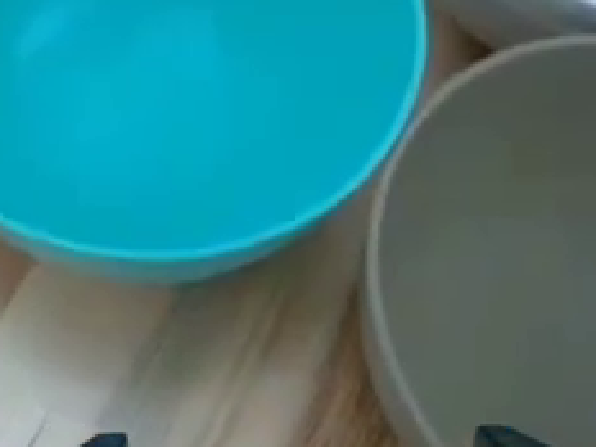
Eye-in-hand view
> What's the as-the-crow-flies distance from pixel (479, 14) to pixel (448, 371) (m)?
It comes to 0.120 m.
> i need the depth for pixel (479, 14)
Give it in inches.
That's 11.6 in.
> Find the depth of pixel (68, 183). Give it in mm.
Roughly 264 mm from the viewpoint.
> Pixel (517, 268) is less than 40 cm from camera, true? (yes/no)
yes
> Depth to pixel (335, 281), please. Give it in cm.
The camera is 28.7 cm from pixel (335, 281).
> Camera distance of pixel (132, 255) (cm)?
Depth: 19.6 cm.
